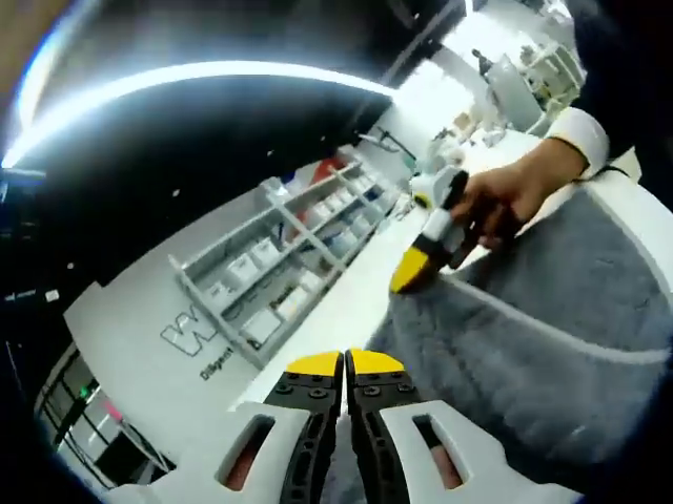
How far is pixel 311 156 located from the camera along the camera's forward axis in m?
4.374

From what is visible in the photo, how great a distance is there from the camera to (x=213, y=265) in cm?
241.0

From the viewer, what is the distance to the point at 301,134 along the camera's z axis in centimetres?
343.8

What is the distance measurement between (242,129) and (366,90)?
2874mm

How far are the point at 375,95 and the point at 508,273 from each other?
5256 millimetres

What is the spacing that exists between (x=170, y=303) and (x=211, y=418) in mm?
1382

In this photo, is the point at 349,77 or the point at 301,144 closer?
the point at 349,77

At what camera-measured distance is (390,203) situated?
178.61 inches

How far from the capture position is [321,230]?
3764 millimetres

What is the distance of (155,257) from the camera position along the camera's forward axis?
83.08 inches

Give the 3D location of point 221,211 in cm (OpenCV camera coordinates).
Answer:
(-179.5, -60.9, 298.5)

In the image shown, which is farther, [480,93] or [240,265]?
[480,93]

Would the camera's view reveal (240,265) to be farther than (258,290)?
No

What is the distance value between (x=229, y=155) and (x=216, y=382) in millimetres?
2775

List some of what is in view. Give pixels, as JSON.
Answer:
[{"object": "white table", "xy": [644, 215]}, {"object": "grey towel", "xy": [547, 347]}]

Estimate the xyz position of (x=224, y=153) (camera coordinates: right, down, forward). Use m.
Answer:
(-1.482, -1.254, 2.375)

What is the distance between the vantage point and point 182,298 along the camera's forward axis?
2112 millimetres

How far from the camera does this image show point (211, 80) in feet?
4.503
